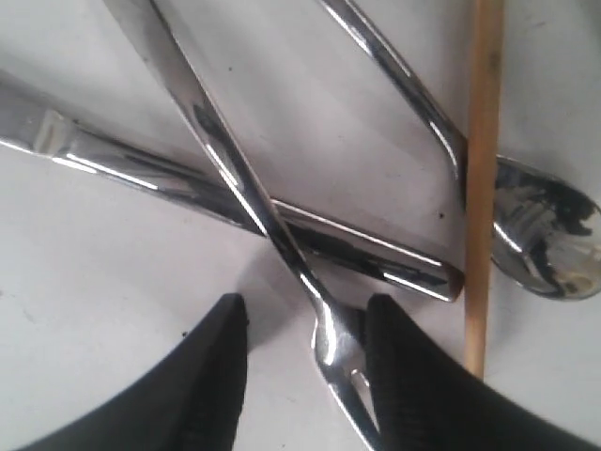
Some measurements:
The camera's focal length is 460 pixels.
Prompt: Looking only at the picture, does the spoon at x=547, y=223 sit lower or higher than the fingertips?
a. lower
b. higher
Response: b

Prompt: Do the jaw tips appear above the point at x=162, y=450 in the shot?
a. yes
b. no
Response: a

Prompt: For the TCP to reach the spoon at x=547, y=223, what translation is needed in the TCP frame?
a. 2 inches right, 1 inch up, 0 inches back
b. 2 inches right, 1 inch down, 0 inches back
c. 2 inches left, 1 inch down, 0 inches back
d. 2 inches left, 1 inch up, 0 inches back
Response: a

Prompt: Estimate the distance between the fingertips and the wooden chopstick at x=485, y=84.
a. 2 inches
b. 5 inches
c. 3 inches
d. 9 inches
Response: c

